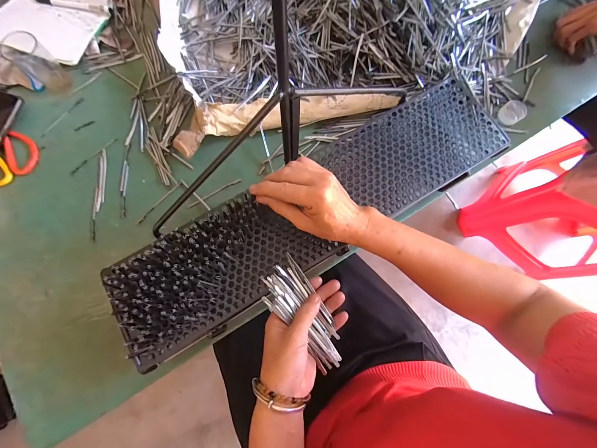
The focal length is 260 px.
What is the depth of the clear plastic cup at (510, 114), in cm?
49.3
